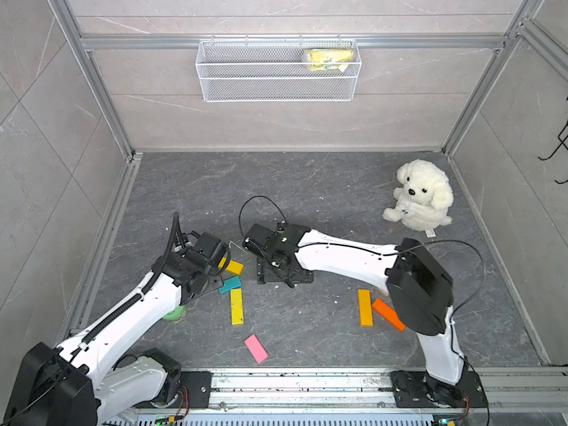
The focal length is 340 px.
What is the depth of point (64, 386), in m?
0.393
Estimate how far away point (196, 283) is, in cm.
59.6
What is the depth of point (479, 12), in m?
0.897
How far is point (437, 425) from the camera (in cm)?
72.8
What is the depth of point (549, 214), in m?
0.844
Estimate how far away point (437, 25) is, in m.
0.921
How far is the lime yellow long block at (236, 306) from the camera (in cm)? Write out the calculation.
Endpoints: (236, 288), (236, 325)
Real size ≈ 9.3 cm
Size in pixels = 325 − 288 = 37 px
Distance = focal length × real size ÷ size in pixels = 340 × 9.3 ÷ 37 = 85.5 cm
